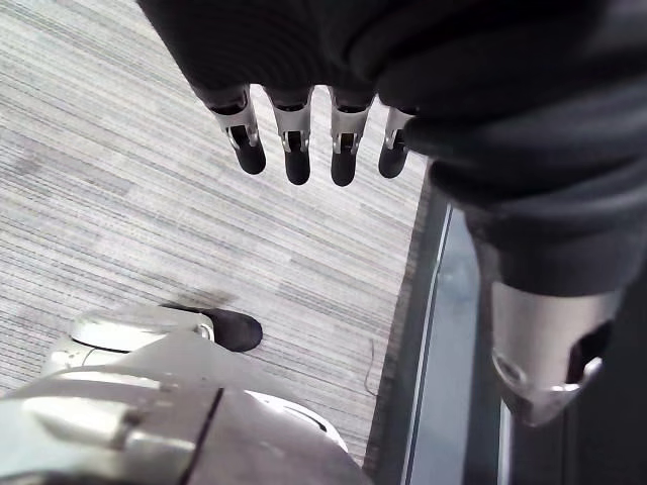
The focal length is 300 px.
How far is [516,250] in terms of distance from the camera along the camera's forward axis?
68 mm

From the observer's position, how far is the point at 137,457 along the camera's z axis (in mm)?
86

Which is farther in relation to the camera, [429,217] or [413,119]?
[429,217]

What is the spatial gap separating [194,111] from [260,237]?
11.79 inches

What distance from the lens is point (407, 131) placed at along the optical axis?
7.4 cm

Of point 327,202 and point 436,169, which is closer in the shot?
point 436,169

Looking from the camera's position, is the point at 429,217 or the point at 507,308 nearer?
the point at 507,308

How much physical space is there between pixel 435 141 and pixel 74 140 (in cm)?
70.0

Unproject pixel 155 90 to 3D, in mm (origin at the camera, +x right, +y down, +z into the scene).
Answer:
(-359, -326, 622)

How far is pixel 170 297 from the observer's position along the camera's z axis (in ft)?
1.765

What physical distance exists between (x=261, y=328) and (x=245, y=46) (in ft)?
1.801

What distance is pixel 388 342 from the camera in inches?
26.17

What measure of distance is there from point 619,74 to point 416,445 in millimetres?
552

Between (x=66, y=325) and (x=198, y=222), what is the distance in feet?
0.842

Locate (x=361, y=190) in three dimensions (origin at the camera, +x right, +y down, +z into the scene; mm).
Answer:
(69, -149, 747)

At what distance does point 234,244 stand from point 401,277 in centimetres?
38.1

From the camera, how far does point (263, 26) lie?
0.068 meters

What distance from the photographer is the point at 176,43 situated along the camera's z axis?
75mm

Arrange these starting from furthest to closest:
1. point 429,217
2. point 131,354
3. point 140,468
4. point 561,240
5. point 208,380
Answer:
point 429,217 → point 131,354 → point 208,380 → point 140,468 → point 561,240

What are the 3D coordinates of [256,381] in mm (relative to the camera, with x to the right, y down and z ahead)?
(-47, 79, 188)

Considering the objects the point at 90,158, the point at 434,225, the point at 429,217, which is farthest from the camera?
the point at 429,217

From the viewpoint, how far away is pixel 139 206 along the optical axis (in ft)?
1.825

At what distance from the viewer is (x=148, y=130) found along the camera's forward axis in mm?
597
